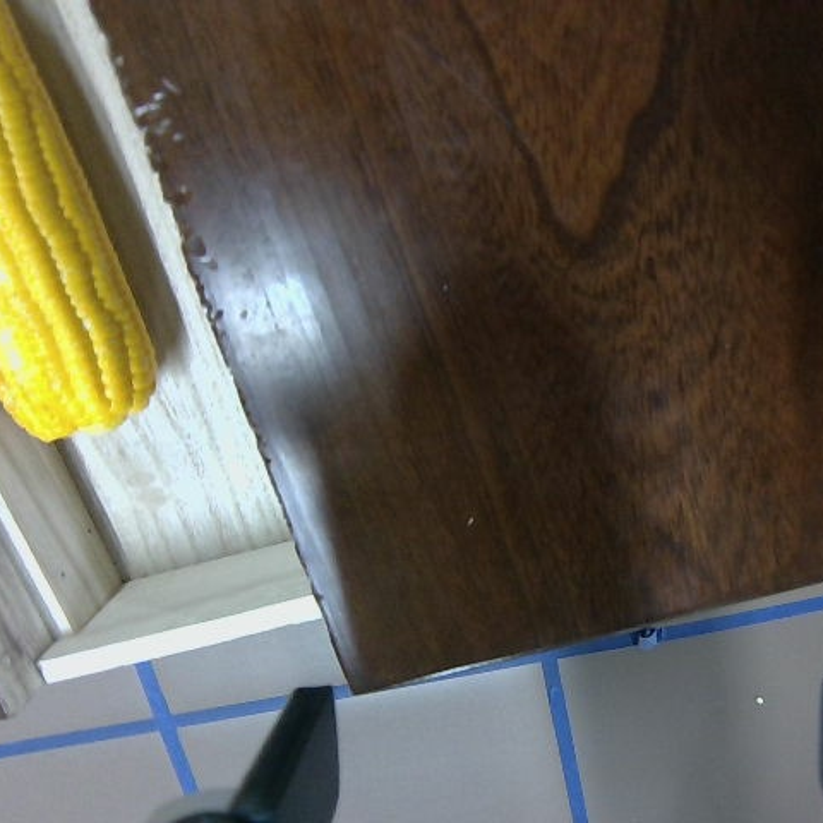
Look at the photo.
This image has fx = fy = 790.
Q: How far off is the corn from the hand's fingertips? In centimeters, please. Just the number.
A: 20.3
